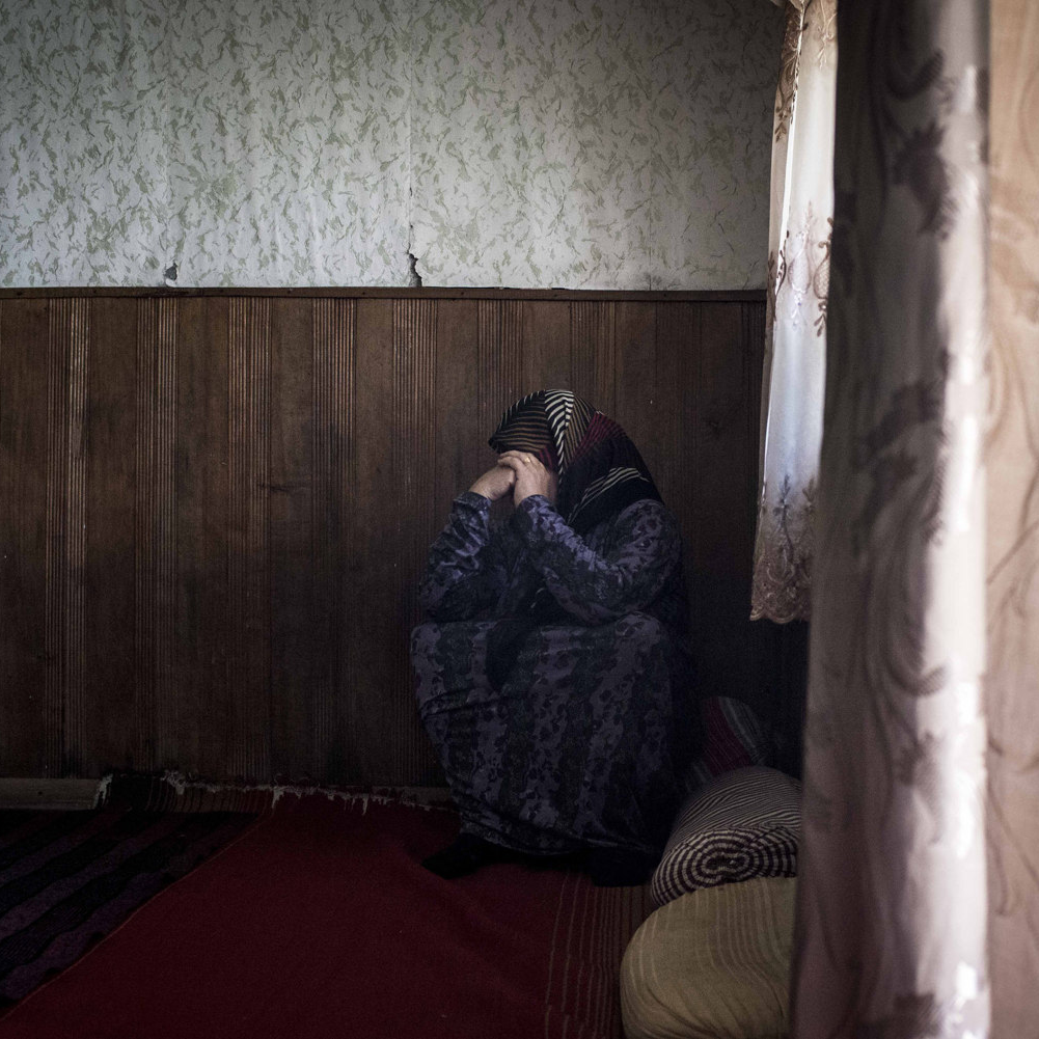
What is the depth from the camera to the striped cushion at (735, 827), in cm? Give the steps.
Edge pixels: (654, 870), (797, 869)
Actual span parallel to the image plane ≈ 25.4 cm
Span in pixels = √((797 − 654)² + (870 − 869)²) = 143 px
Focal length ≈ 890 px
Distance = focal length × actual span / span in pixels = 890 × 25.4 / 143 = 158.1 cm
